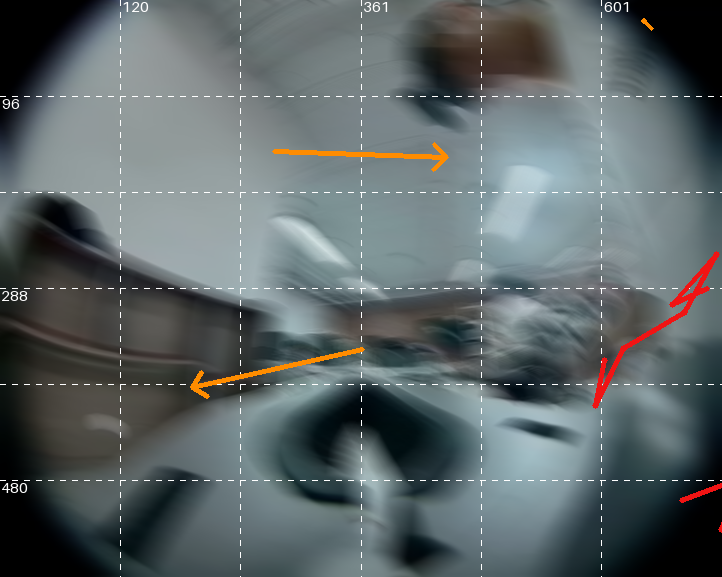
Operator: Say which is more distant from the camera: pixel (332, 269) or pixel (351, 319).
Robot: Pixel (351, 319)
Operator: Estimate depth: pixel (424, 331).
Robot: Approx. 4.72 metres
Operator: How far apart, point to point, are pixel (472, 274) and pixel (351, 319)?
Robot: Approx. 3.70 metres
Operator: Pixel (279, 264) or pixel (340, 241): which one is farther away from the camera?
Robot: Pixel (279, 264)
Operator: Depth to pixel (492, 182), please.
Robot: Approx. 1.62 metres
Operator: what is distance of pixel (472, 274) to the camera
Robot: Approx. 3.54 metres
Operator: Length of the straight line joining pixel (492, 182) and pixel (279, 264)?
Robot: Approx. 4.25 metres
